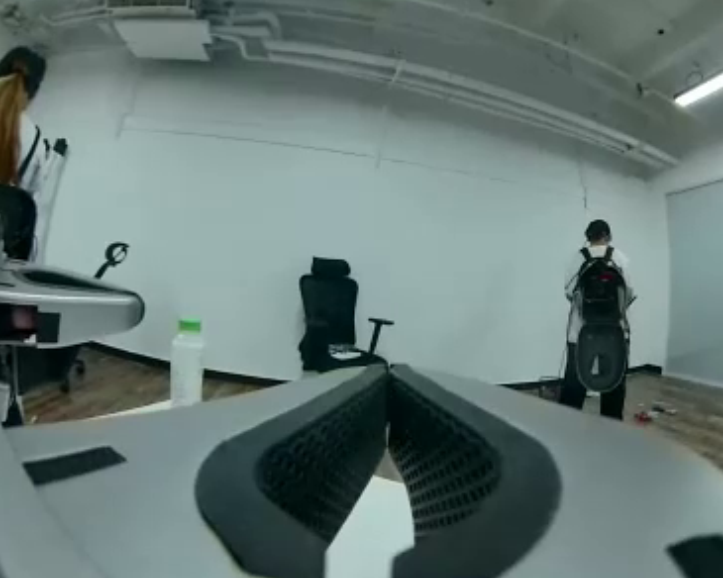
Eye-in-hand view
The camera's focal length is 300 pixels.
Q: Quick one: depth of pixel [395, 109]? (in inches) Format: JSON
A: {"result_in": 98.3}
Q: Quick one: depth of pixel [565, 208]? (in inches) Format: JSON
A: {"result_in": 111.3}
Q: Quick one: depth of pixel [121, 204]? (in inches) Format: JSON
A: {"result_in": 89.6}
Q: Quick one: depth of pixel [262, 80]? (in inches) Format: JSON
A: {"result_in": 90.7}
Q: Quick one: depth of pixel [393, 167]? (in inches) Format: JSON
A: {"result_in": 100.6}
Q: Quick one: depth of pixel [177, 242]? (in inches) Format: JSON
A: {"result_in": 94.0}
